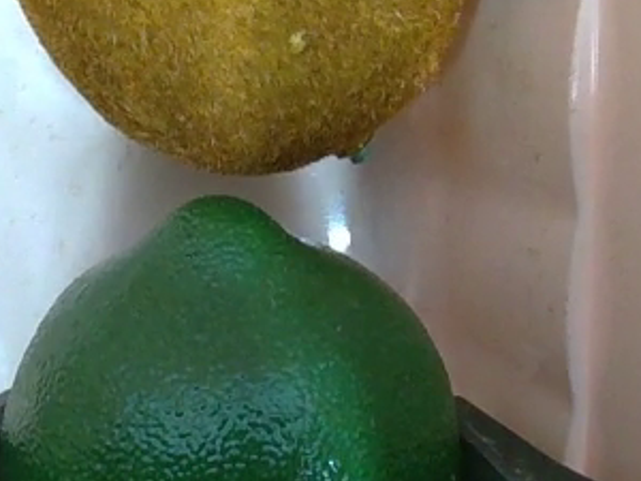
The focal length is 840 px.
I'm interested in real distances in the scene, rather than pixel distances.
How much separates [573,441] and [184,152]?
0.078 m

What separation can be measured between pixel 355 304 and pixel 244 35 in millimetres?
37

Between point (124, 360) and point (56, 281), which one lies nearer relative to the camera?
point (124, 360)

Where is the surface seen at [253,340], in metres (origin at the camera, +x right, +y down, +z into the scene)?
(-0.008, 0.012, 0.101)

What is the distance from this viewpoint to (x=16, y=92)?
13.7 cm

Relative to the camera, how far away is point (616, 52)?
0.379ft

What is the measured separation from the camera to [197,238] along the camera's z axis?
0.364ft

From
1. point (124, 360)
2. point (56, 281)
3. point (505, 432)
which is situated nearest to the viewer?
point (124, 360)

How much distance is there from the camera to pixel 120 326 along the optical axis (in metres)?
0.104

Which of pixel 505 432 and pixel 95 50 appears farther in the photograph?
pixel 505 432

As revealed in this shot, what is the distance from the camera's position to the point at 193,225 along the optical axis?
0.113 m

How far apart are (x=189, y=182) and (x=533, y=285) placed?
2.37 inches

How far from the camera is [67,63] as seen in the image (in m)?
0.109

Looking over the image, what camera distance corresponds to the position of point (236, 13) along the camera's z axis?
100 millimetres

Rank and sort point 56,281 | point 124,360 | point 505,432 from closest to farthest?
point 124,360 → point 505,432 → point 56,281

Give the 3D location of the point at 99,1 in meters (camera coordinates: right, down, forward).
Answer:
(-0.026, -0.028, 0.100)

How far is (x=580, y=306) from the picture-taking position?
13.0 centimetres

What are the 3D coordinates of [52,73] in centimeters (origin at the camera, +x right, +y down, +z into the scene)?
(-4.4, -2.7, 13.7)

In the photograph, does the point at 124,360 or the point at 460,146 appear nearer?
the point at 124,360

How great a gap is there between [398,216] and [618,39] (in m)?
0.053

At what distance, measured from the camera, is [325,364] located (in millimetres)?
103

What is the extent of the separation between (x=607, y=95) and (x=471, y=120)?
2.3 cm
